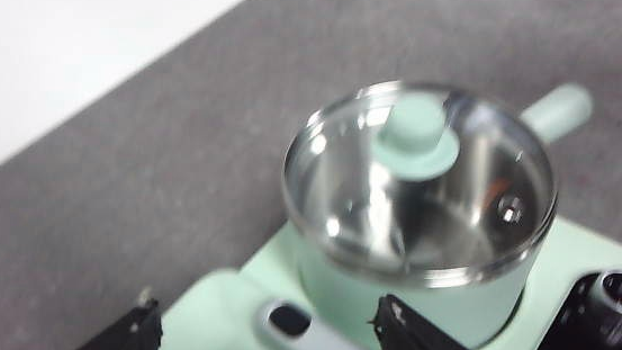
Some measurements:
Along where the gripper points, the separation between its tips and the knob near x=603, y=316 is 16.2 centimetres.
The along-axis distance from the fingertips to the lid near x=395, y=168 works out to 17.1 centimetres.
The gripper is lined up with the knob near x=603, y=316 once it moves 20.2 centimetres right and 11.1 centimetres down.
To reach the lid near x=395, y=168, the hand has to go right.
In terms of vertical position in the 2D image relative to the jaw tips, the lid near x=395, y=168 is further up.
